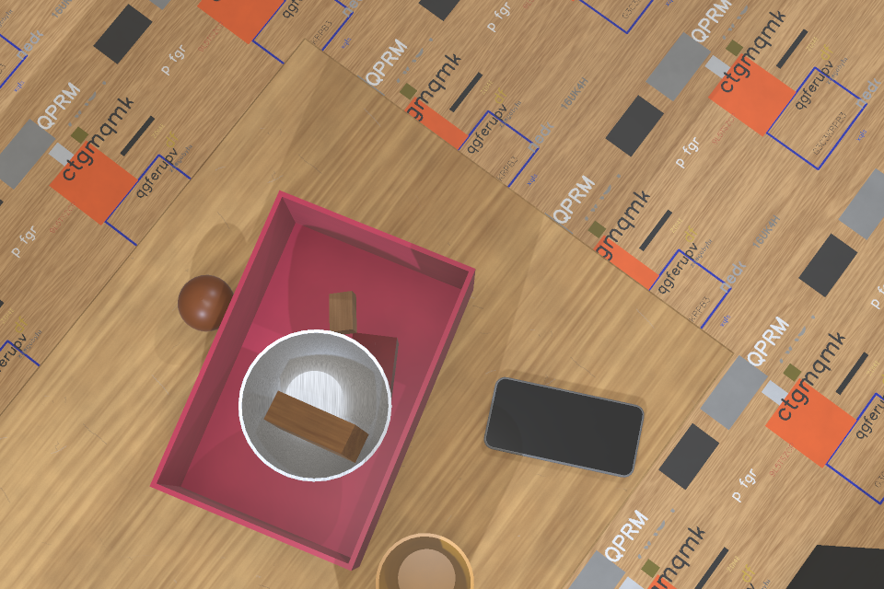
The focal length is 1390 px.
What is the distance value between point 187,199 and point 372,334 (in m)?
0.239

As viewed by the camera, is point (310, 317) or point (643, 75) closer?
point (310, 317)

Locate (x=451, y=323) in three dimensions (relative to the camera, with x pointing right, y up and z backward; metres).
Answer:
(0.009, -0.027, -1.296)

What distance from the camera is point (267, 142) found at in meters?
1.448

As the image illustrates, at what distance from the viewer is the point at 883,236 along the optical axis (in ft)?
7.413

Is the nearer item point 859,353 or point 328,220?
point 328,220

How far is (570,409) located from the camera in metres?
1.394

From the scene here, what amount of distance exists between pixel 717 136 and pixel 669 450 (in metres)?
0.521

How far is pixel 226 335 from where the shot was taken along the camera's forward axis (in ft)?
4.317

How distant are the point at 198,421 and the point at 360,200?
0.282 m

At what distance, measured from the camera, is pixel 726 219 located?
2.265 meters

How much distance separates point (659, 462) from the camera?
2.202m

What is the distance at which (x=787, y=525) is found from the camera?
218.6 cm

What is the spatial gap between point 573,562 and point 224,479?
1.170ft

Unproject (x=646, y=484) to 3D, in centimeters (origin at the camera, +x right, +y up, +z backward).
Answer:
(32.3, -30.0, -219.7)

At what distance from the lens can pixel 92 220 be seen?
2270 millimetres

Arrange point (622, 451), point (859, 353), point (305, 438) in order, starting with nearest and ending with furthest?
point (305, 438), point (622, 451), point (859, 353)
